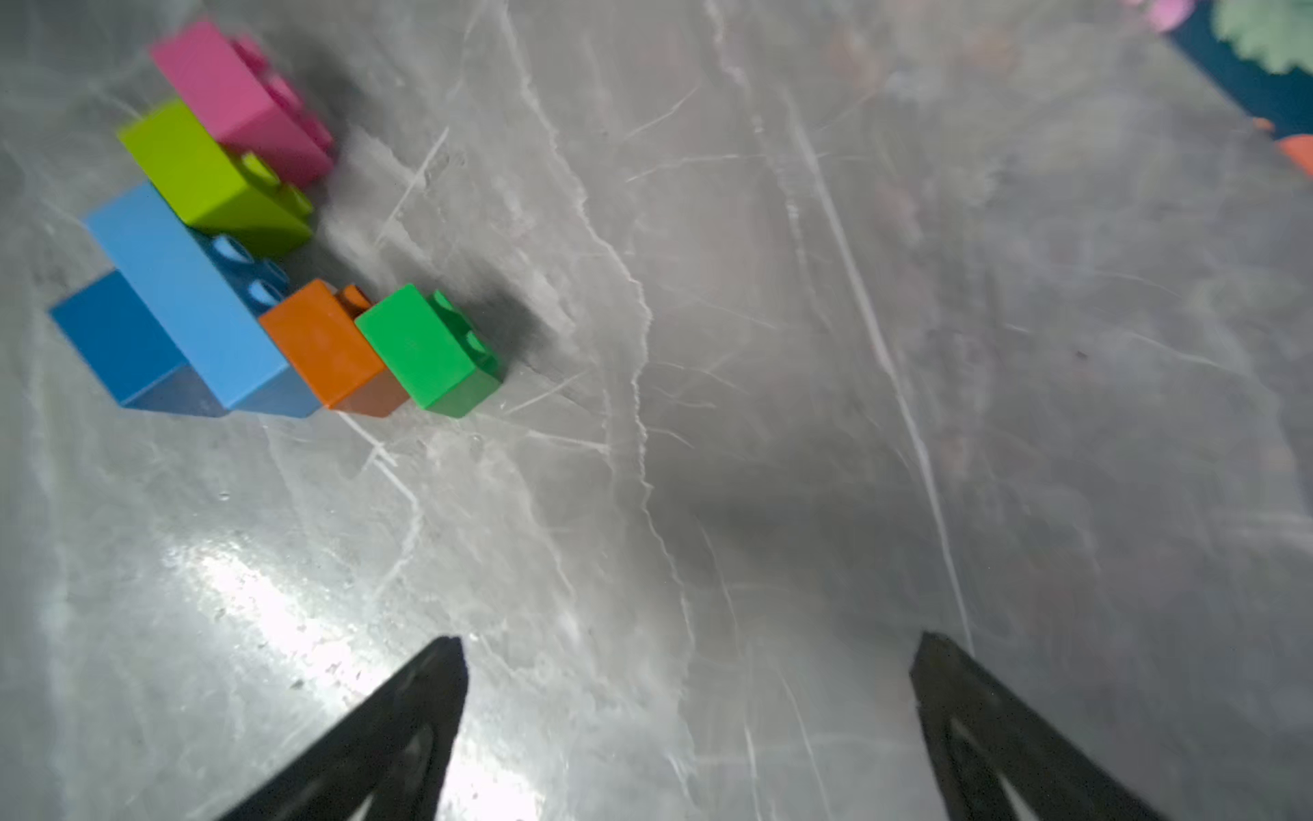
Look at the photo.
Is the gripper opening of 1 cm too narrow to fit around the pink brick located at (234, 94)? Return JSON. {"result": true}
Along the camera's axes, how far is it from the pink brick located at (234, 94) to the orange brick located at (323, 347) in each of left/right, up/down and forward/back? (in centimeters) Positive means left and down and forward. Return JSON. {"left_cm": -3.0, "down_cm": 7.1, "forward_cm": -0.5}
